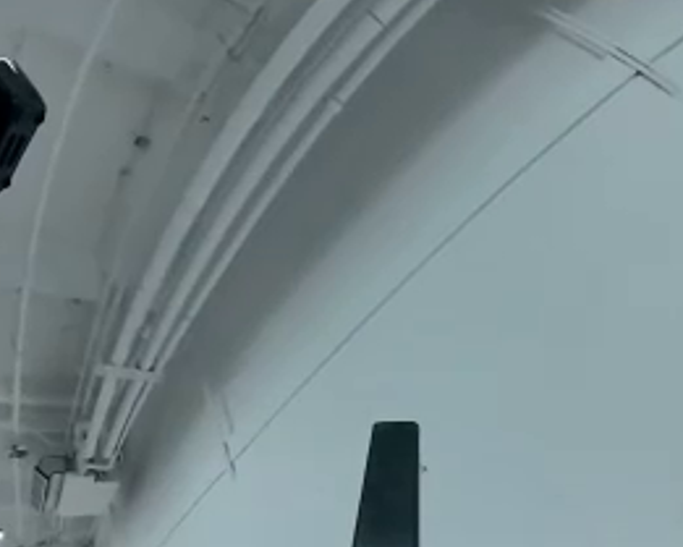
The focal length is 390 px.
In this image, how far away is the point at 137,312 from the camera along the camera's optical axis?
188.1cm

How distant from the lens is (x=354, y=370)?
152.1 centimetres

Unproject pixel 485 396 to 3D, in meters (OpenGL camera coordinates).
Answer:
(0.431, -0.348, -1.088)

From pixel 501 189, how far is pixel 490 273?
0.950 feet

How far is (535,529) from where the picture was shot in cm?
82.8

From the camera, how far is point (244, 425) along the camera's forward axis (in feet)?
6.538

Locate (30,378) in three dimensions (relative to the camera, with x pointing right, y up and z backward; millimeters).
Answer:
(-2642, -668, -2854)

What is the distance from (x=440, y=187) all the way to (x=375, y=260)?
1.221ft

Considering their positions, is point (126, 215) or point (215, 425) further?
point (126, 215)

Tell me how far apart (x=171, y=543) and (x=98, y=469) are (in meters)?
1.039

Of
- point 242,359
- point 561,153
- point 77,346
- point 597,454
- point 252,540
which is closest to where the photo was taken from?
point 597,454

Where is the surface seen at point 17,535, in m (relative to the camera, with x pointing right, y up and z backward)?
(-4.154, -2.757, -3.412)

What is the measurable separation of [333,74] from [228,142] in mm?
442

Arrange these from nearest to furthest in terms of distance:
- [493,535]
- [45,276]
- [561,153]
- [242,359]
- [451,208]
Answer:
[493,535]
[561,153]
[451,208]
[242,359]
[45,276]

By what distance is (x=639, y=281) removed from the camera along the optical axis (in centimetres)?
88.4

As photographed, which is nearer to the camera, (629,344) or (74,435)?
(629,344)

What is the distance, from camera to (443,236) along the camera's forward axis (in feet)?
4.592

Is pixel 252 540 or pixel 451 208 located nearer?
pixel 451 208

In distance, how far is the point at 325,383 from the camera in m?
1.620

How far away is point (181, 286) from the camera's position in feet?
6.153

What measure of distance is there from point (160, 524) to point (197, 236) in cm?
247.6

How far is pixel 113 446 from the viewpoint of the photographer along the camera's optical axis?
8.423ft

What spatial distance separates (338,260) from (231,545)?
5.536 ft
